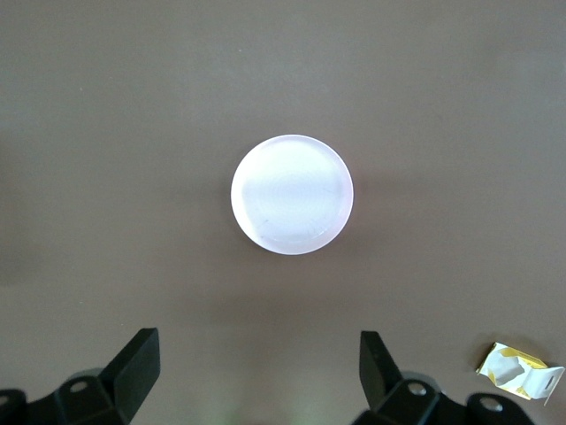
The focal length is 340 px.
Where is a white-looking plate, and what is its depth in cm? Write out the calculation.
Pixel: (292, 183)
Endpoints: (237, 221), (346, 167)
Span in pixels = √((346 − 237)² + (221 − 167)²) = 122 px
Real span ≈ 18.5 cm
Distance = focal length × real span / span in pixels = 340 × 18.5 / 122 = 51.6 cm
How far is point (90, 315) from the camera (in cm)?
59.0
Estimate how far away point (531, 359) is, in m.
0.57
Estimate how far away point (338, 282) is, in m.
0.57
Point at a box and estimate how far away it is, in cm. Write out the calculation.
Pixel: (514, 371)
Endpoints: (511, 392), (526, 354)
Span in pixels = √((526 − 511)² + (392 − 354)²) = 41 px
Real span ≈ 7.2 cm
Distance = focal length × real span / span in pixels = 340 × 7.2 / 41 = 59.7 cm
